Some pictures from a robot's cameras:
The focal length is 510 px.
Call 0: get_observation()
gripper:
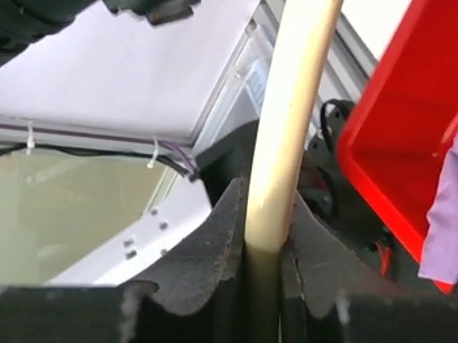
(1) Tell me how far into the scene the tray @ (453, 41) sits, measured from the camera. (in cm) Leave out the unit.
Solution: 29.5
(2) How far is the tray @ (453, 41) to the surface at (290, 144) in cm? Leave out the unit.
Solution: 25.6
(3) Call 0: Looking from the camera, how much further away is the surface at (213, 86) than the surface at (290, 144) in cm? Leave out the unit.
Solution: 56.9
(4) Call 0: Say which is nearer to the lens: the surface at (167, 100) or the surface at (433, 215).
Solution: surface at (433, 215)
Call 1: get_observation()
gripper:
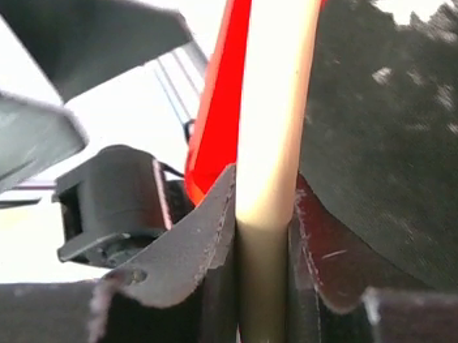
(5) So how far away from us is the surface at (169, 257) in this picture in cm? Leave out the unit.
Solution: 8.8
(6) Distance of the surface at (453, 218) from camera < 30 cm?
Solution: yes
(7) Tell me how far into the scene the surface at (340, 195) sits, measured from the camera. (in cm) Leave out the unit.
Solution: 18.9
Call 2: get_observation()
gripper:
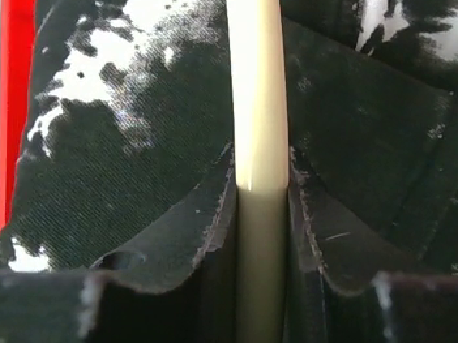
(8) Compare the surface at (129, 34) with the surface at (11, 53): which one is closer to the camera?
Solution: surface at (129, 34)
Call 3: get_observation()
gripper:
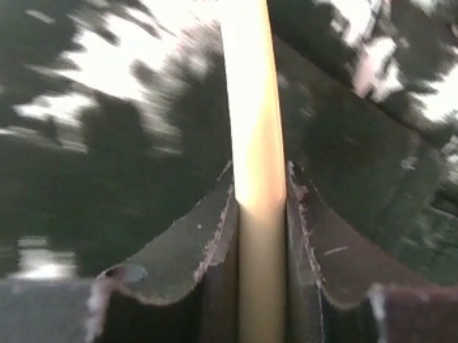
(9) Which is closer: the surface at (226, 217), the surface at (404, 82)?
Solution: surface at (226, 217)
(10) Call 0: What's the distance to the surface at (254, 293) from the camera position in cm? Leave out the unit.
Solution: 9.4
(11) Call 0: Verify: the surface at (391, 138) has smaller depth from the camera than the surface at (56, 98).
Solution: yes
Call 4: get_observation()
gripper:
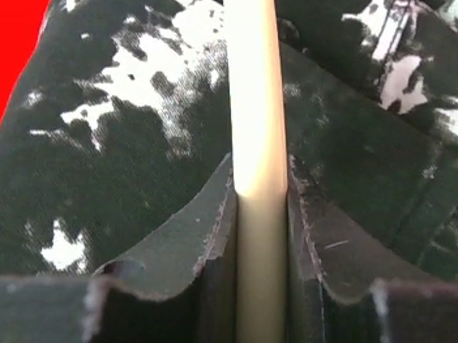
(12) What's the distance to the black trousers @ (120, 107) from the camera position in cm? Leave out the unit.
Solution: 19.4
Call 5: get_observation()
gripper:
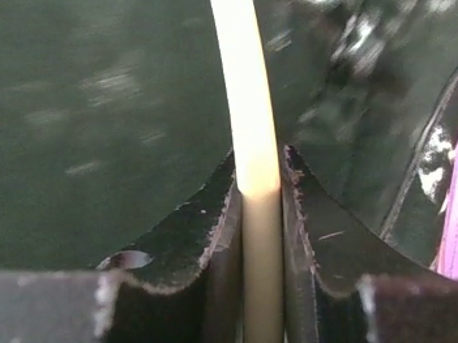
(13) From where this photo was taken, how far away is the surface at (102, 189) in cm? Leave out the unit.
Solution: 16.3
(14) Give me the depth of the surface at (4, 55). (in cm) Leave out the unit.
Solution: 16.4
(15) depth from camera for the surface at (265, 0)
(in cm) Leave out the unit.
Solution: 16.2
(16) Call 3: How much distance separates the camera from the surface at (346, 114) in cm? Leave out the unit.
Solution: 19.7
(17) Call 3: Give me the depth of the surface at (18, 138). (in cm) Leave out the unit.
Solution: 18.4
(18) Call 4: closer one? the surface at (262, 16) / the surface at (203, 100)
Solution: surface at (262, 16)
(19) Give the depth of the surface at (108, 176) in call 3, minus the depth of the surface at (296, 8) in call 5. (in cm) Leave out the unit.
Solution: 2.7
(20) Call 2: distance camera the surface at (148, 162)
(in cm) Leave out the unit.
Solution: 17.6
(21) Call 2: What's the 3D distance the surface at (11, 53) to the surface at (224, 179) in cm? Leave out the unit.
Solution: 31.1
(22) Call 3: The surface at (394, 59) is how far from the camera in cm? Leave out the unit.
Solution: 20.3
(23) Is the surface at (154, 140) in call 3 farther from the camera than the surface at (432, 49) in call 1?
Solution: yes
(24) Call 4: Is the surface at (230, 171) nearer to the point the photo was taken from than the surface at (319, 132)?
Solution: yes
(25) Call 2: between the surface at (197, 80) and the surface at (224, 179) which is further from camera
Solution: surface at (197, 80)
